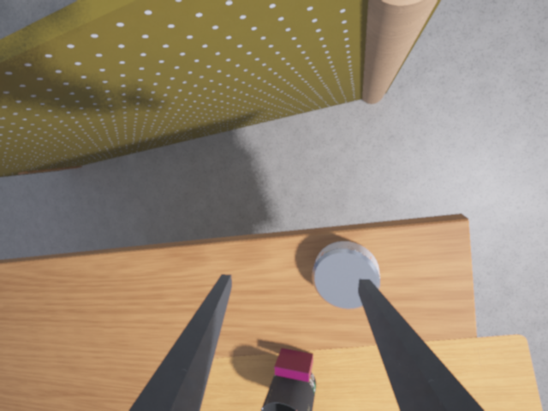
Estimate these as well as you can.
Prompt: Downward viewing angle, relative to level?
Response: approximately 69°

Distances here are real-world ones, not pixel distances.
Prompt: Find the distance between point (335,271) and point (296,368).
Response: approximately 17 centimeters

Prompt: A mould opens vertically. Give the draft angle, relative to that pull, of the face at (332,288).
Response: approximately 90°

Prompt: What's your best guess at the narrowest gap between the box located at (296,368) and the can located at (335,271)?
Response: approximately 11 centimeters

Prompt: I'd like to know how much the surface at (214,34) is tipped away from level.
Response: approximately 90°

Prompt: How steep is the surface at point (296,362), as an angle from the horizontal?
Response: approximately 90°

